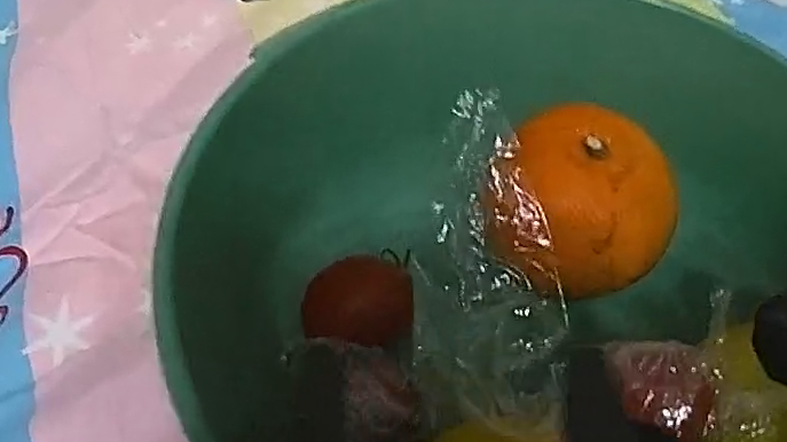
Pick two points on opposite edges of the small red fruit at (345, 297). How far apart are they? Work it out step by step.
True size ≈ 3.2 cm
Edge pixels: (304, 293), (412, 306)
Apparent size = √((412 − 304)² + (306 − 293)²) = 109 px
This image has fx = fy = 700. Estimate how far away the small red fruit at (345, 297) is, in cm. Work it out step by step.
Distance from the camera = focal length × true size / apparent size = 700 × 3.2 / 109 = 20.6 cm
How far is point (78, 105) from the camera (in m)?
0.281
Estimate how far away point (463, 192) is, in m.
0.220
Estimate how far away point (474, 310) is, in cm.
19.9
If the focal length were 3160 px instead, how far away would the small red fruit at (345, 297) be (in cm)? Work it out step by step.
Distance from the camera = focal length × true size / apparent size = 3160 × 3.2 / 109 = 92.8 cm
